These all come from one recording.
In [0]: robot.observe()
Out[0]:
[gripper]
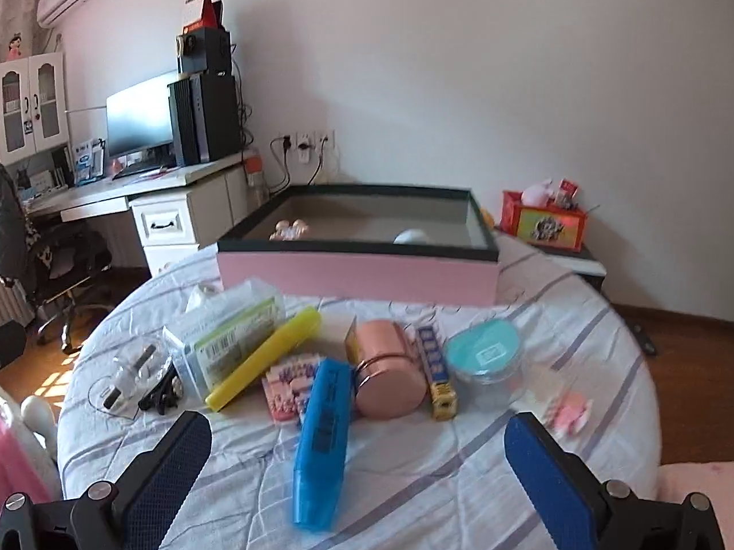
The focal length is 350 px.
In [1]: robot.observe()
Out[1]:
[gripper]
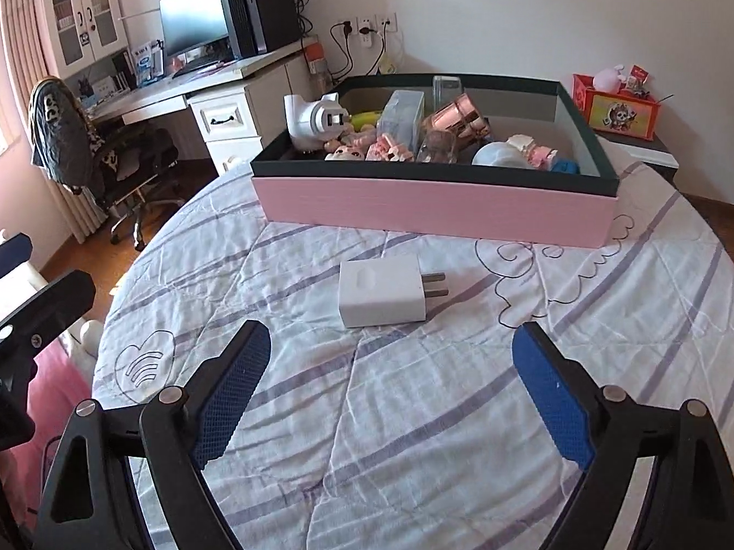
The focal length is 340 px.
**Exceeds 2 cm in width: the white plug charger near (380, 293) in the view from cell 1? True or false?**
true

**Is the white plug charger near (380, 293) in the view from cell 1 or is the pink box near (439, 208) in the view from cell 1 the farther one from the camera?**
The pink box, I'd say.

